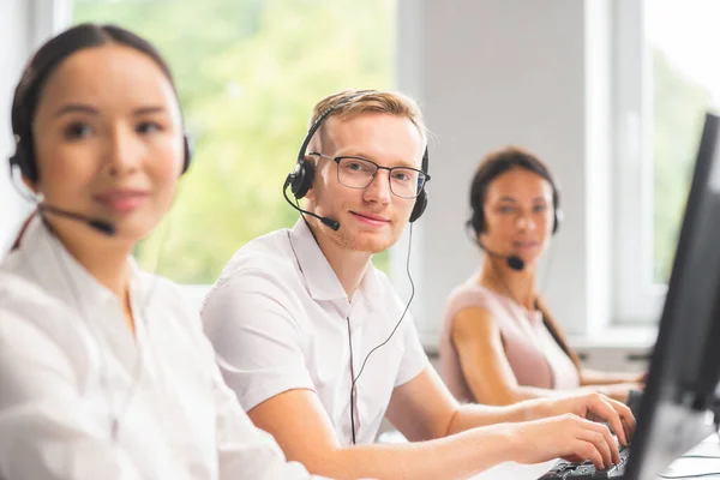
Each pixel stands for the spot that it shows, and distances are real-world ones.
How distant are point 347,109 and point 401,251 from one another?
1986 mm

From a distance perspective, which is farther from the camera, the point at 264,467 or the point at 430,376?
the point at 430,376

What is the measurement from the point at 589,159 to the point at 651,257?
1.93 feet

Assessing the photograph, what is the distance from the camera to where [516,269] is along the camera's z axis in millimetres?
2504

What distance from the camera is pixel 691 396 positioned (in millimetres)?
1095

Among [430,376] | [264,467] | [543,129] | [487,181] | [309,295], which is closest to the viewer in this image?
[264,467]

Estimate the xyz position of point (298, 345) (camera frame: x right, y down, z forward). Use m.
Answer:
(-0.10, 0.16, 1.44)

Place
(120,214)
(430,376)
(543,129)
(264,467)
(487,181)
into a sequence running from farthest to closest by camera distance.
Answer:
(543,129) → (487,181) → (430,376) → (264,467) → (120,214)

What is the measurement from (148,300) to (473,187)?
5.41 ft

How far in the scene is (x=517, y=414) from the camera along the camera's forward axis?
1730mm

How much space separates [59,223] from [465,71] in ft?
8.12

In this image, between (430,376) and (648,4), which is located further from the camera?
(648,4)

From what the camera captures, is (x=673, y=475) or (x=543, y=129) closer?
(x=673, y=475)

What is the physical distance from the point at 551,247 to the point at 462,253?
0.31m

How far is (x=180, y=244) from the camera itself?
12.1ft

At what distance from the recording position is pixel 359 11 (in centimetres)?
360

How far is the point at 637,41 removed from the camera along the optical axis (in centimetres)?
354

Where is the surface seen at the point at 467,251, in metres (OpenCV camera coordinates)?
(0.38, 0.04, 3.27)

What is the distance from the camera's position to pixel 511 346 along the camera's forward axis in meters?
2.42

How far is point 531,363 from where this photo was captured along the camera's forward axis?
243cm

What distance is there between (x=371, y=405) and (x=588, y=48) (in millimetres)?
2000

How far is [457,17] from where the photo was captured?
3254 mm

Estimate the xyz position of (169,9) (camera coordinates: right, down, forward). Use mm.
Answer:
(-771, -936, 3783)
